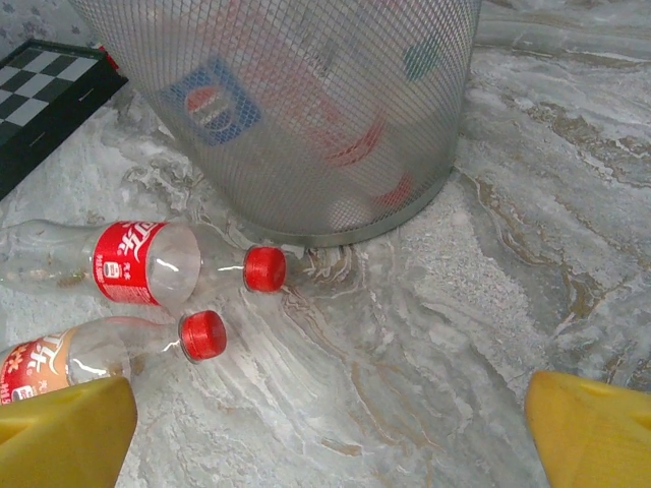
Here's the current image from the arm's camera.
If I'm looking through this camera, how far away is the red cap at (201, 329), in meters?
The red cap at (201, 329) sits about 0.242 m away.

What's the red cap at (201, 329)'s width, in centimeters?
Looks like 2.7 cm.

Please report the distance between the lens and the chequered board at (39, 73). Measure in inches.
19.6 in.

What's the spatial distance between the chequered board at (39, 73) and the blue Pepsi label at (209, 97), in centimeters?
Estimated: 45.5 cm.

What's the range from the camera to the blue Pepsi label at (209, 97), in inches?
Depth: 7.6 in.

